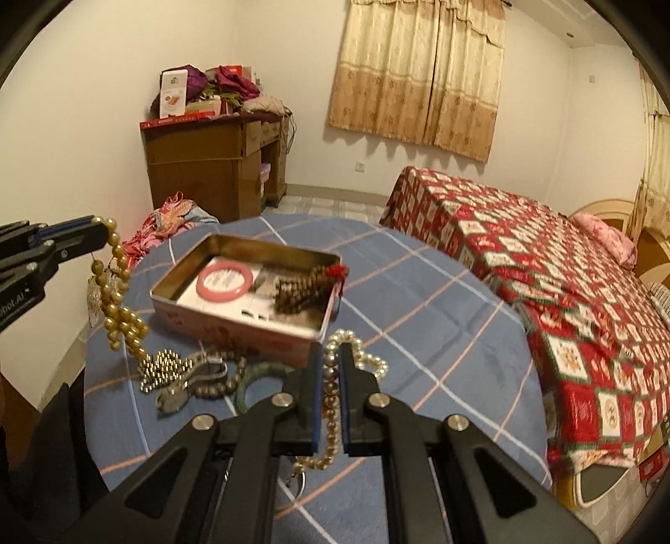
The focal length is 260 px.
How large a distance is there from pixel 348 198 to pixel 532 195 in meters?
2.131

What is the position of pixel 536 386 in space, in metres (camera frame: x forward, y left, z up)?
(0.223, -0.263, -0.127)

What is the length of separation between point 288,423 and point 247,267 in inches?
12.40

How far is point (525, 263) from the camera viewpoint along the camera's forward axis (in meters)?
0.491

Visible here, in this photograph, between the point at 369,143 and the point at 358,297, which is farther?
the point at 369,143

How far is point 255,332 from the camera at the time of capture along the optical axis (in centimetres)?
23.0

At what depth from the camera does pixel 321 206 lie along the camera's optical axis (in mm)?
2199

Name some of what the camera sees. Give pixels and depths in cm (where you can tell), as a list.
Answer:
- table (418, 334): 30.0 cm
- pearl strand (330, 376)
- watch (184, 384): 19.0 cm
- open tin (251, 288): 33.6 cm

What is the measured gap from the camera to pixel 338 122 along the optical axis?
6.139 ft

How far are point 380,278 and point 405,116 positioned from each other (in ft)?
6.803

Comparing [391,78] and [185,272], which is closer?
[185,272]

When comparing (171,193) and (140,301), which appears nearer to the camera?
(140,301)

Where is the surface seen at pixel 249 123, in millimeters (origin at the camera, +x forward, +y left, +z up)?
(1020, 374, 781)

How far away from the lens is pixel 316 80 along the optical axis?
1677 millimetres

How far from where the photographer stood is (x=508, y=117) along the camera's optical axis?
1.608 meters

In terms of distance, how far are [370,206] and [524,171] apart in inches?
70.17

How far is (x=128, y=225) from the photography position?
1023 millimetres

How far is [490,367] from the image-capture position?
25.7 cm
